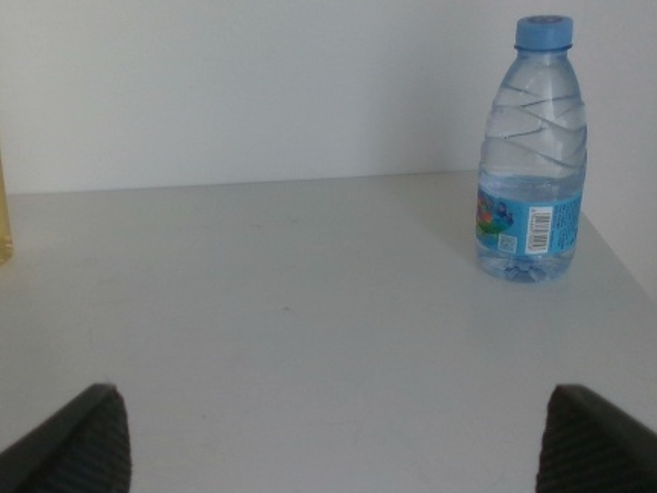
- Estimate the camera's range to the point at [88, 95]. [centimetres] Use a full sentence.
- The camera is separated from the point at [88, 95] by 59.9 cm.
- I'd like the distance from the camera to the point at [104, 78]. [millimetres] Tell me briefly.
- The depth of the point at [104, 78] is 592 mm.
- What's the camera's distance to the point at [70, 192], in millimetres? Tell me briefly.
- The depth of the point at [70, 192] is 641 mm.
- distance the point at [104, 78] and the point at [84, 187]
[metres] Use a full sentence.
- The vector from the point at [104, 78] to the point at [84, 187] has a length of 0.110 m.
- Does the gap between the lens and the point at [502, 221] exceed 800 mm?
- No
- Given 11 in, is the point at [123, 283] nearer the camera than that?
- No
